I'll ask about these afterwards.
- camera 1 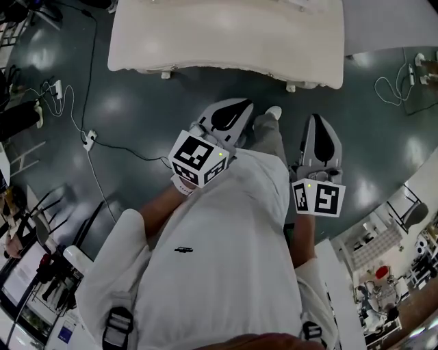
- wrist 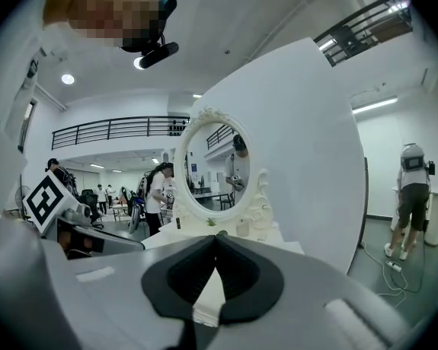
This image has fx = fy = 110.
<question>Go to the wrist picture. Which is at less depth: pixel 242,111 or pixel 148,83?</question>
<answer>pixel 242,111</answer>
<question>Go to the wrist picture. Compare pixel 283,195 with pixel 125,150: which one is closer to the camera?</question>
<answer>pixel 283,195</answer>
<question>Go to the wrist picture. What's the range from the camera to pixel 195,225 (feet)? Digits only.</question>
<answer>2.2</answer>
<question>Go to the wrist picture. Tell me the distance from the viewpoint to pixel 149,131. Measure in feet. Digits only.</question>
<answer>12.2</answer>
